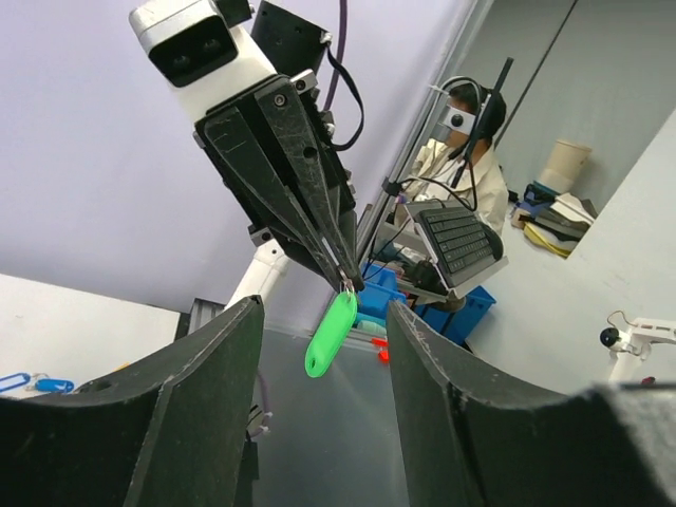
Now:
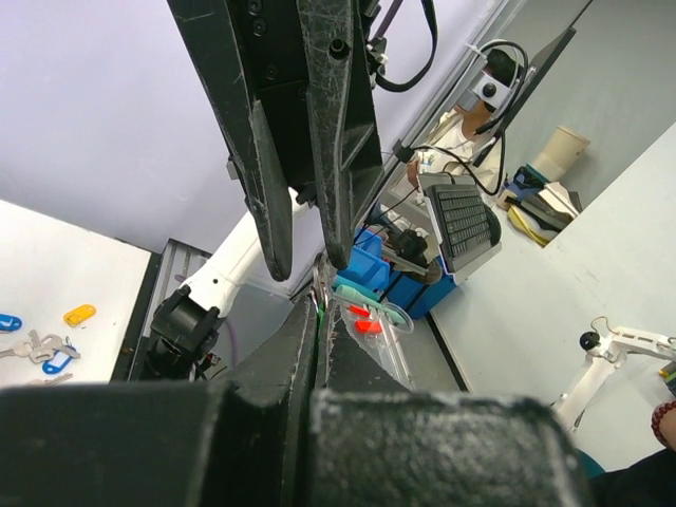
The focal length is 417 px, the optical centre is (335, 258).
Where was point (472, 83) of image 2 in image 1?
[441, 117]
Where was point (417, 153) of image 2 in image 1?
[404, 186]
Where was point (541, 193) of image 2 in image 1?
[553, 207]
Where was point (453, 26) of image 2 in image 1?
[415, 73]
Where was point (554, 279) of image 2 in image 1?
[582, 288]
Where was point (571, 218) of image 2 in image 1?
[588, 225]
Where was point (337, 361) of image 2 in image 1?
on the gripper
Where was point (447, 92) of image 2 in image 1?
[420, 128]
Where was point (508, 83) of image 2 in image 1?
[473, 112]
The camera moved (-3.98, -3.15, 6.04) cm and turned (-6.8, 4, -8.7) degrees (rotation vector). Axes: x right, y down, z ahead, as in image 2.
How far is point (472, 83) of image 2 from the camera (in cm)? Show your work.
In image 1: (441, 117)
Lens distortion: small
Corrected for the turn = (441, 117) rotated by (6.8, -4, 8.7) degrees = (439, 79)
Shift in x = 439 - 472 = -33 px
Pixels from centre = 439 - 335 = 104 px
Depth = (focal length * move right - pixels from centre * move ahead) / shift = (417 * (-3.98) - 104 * 6.04) / (-33) = (-1659.66 - 628.16) / (-33) = -2287.82 / (-33) = 69.3 cm
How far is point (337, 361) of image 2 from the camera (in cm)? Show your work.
In image 1: it moves with the camera, so can't triangulate
Estimated depth: about 8.8 cm
